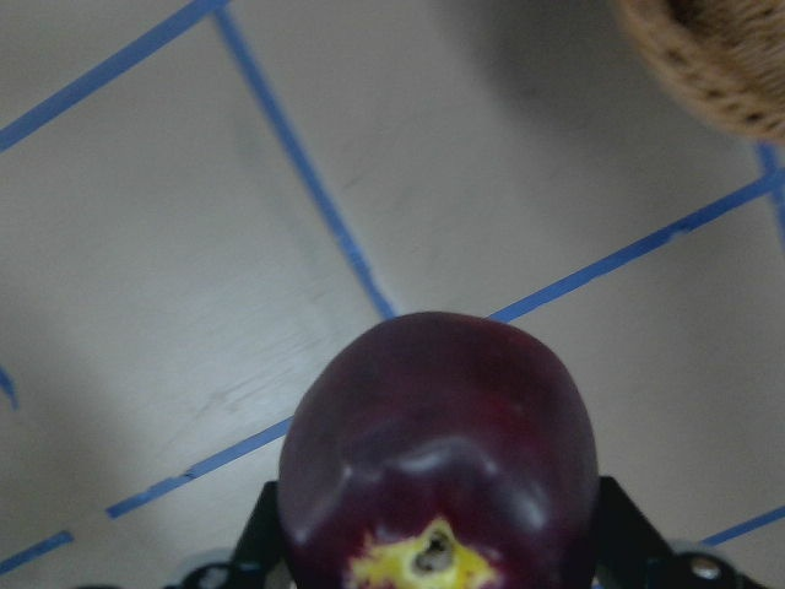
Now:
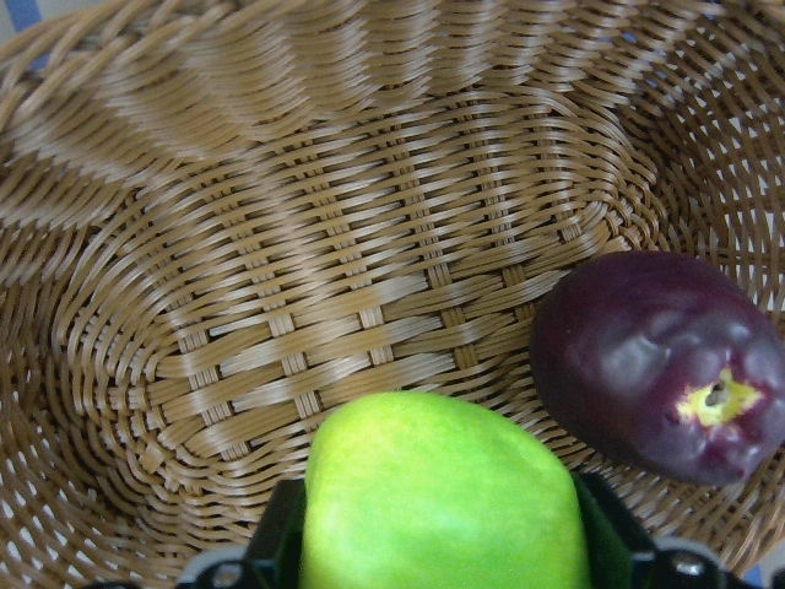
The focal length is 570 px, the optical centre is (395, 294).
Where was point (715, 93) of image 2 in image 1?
out of view
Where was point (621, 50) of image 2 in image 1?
out of view
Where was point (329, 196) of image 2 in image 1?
out of view
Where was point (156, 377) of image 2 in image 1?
out of view
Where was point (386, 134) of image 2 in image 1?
out of view
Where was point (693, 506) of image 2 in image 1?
out of view
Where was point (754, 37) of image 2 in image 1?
out of view
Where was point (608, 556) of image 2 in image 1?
on the gripper
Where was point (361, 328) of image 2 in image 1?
out of view
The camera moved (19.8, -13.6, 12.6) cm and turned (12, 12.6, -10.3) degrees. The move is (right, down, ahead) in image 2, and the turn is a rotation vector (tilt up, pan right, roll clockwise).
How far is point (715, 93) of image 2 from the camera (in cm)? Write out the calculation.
Match in image 1: out of view, so can't triangulate
Depth by eye ≈ 21.7 cm
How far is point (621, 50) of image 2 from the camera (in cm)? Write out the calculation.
Match in image 1: out of view, so can't triangulate
Depth by eye ≈ 21.3 cm
